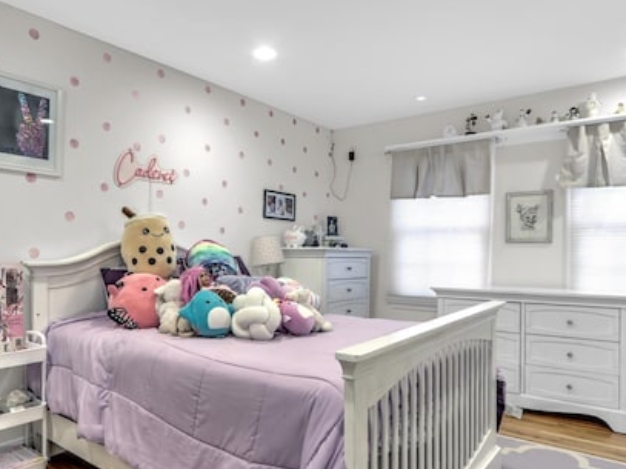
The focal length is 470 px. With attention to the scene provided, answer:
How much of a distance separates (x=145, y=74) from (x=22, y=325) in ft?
5.76

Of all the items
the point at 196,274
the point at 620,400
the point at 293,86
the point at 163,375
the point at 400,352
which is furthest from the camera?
the point at 293,86

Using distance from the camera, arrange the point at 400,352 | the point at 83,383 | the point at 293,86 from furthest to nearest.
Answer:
the point at 293,86 > the point at 83,383 > the point at 400,352

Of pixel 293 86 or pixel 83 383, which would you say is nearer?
pixel 83 383

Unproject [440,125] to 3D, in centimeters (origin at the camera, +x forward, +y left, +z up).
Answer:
(435, -114, 98)

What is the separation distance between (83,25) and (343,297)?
279cm

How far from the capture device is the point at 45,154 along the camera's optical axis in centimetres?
254

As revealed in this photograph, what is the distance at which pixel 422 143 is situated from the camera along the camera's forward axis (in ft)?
14.1

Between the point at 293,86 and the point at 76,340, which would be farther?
the point at 293,86

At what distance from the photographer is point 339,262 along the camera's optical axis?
407 cm

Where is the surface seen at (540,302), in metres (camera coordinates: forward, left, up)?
(3.35, -1.58, -0.48)

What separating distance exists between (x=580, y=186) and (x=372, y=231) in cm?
181

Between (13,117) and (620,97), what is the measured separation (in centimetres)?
403

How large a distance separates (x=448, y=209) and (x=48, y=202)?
10.6 ft

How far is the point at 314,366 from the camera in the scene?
5.23 feet

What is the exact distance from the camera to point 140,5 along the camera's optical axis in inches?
96.3

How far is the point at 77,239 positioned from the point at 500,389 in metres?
2.48

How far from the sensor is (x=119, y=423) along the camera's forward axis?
6.28 feet

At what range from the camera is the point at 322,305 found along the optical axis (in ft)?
12.8

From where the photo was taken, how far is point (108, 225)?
2.86m

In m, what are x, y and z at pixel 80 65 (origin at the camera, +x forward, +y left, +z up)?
(2.72, 1.38, 1.00)

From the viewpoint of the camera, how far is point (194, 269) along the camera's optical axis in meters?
2.53
